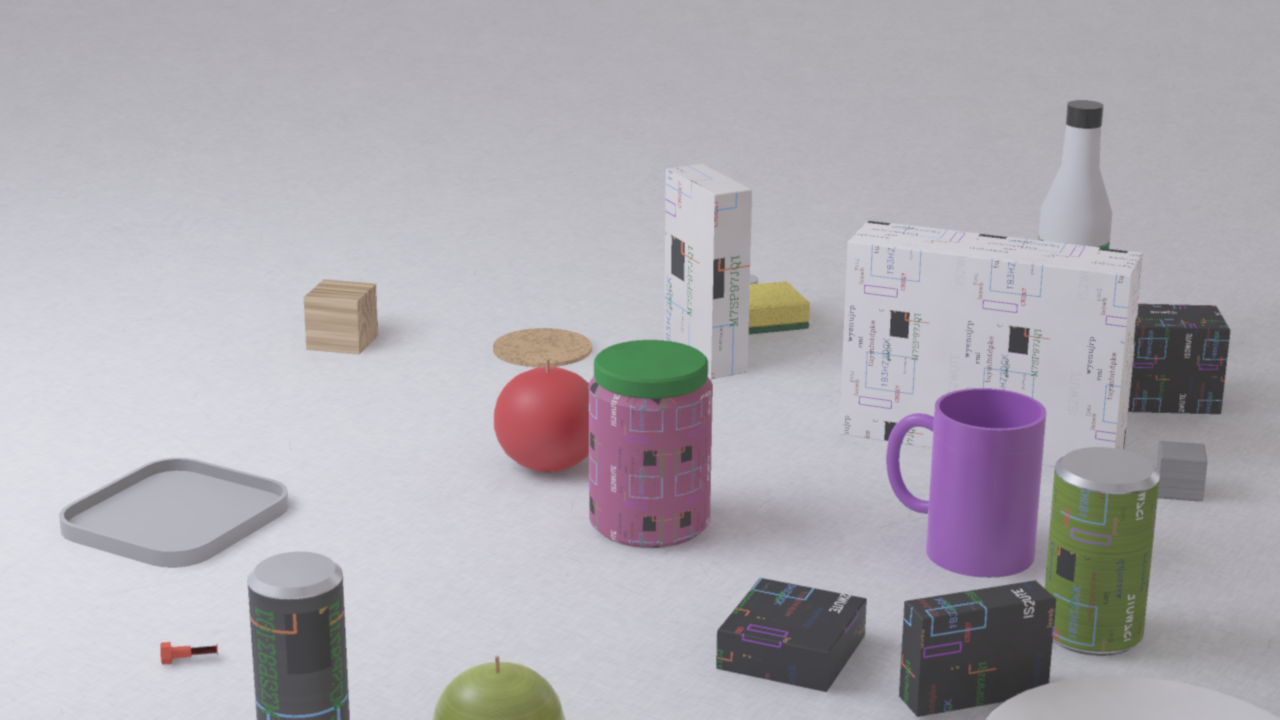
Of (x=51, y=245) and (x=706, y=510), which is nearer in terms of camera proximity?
(x=706, y=510)

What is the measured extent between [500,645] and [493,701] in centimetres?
19.4

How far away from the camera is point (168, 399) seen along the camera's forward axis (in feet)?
5.865

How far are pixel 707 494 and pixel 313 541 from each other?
11.18 inches

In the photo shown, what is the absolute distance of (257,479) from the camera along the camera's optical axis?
1613 millimetres

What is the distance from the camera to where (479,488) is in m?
1.627

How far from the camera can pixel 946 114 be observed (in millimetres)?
2669

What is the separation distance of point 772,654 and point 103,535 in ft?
1.623

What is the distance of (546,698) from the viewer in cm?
122.1

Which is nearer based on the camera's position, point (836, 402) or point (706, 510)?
point (706, 510)

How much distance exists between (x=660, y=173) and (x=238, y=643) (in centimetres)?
112.8

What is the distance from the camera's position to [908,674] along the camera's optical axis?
4.339 ft

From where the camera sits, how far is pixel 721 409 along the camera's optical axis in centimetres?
177.5

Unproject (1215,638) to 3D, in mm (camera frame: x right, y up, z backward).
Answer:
(378, -183, -1415)

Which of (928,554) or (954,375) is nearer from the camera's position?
(928,554)

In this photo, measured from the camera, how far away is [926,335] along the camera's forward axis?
1.672 m

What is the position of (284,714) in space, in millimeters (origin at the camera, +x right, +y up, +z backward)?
(-200, -199, -1209)

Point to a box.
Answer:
(987, 330)
